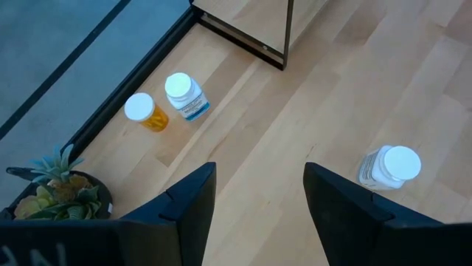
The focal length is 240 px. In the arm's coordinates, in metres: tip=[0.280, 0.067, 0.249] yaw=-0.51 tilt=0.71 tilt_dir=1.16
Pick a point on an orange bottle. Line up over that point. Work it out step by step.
Orange bottle: pixel (144, 111)
Going straight down, the gripper lands at: (260, 210)
Error right in the picture ≈ -0.165 m
Error up in the picture ≈ 0.135 m
Picture right, in the arm's axes = (cos(yaw), sin(yaw)) = (cos(-0.51), sin(-0.51)) = (0.873, -0.488)
Picture up, in the arm's axes = (-sin(yaw), cos(yaw)) = (0.488, 0.873)
Move = error right · picture right + error up · picture up = -0.165 · (0.873, -0.488) + 0.135 · (0.488, 0.873) = (-0.078, 0.198) m
Goal = tip + move = (0.280, 0.067) + (-0.078, 0.198) = (0.202, 0.265) m
Distance to move = √((-0.078)² + 0.198²) = 0.213 m
Lined up before moving (within 0.02 m)? 0.213 ≥ 0.02, so no
